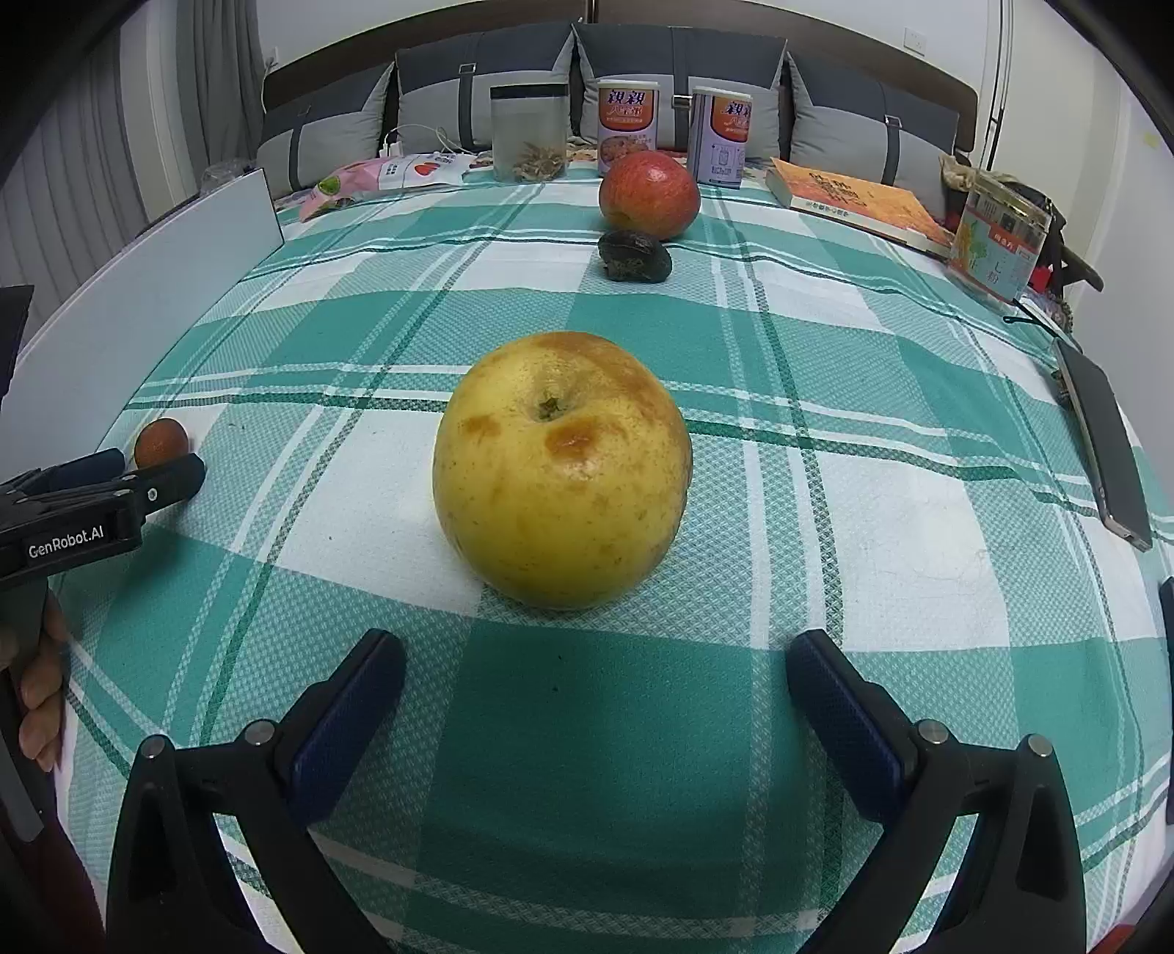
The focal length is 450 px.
width of the yellow fruit at (564, 452)? Spell it out. Six centimetres.
From where this photo was taken, how far away is the yellow fruit at (564, 452)? Spell it out. Nine centimetres.
The dark round wrinkled fruit at (633, 256) and the teal-and-white checked cloth at (613, 776): distance? Spell it out. Twenty-two centimetres.
Compute the depth of the teal-and-white checked cloth in camera coordinates. Spell it out. Nine centimetres.
